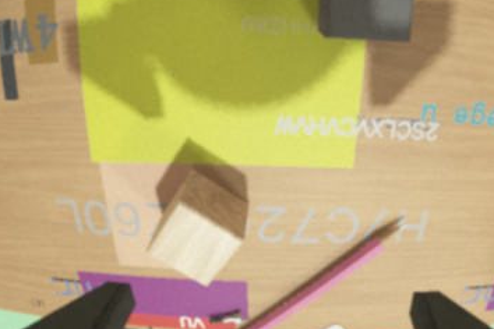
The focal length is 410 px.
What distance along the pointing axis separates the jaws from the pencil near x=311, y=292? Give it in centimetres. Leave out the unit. 6.5
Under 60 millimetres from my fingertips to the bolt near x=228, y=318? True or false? false
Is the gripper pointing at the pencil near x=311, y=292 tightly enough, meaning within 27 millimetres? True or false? false
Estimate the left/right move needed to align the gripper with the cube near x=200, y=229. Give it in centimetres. 2.8 to the left
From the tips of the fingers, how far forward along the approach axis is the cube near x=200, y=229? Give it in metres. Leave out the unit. 0.039
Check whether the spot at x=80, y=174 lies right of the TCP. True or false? false
